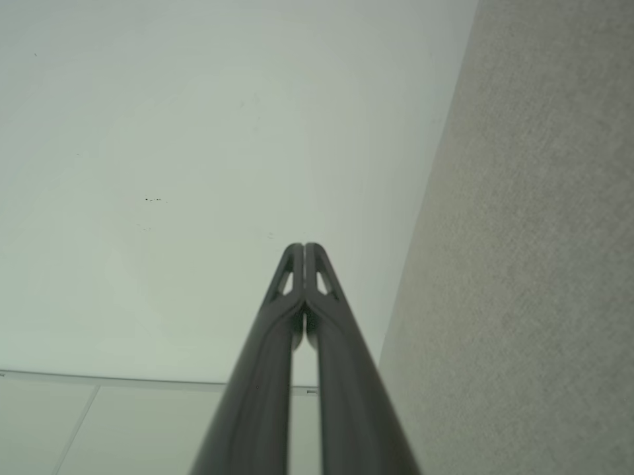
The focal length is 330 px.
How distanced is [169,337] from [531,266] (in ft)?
2.749

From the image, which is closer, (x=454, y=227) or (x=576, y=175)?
(x=576, y=175)

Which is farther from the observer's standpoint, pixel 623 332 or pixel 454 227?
pixel 454 227

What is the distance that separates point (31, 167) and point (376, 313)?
0.846m

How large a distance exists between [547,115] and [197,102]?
0.531 metres

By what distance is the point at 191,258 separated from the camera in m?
0.694

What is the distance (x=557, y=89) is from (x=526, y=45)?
0.159 feet

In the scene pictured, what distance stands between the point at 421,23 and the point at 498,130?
0.343 m

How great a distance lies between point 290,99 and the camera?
55.3 cm

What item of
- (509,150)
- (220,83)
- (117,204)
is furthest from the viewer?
(117,204)

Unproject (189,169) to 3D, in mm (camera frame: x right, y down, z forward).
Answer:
(-252, -136, 626)

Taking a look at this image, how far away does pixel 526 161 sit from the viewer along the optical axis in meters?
0.207

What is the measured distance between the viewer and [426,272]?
1.292 feet

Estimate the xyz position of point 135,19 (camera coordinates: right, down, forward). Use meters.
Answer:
(-0.280, -0.338, 0.474)

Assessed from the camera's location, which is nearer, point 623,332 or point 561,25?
point 623,332

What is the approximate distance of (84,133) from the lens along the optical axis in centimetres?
57.4

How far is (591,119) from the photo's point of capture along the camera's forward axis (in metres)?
0.160

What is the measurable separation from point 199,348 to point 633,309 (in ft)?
2.811

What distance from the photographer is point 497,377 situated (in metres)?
0.236

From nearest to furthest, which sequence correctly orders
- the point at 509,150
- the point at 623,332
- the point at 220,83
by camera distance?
the point at 623,332 < the point at 509,150 < the point at 220,83

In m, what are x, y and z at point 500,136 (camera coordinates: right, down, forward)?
(0.132, -0.074, 0.237)

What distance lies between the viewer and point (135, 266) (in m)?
0.703

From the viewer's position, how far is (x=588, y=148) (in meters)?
0.161
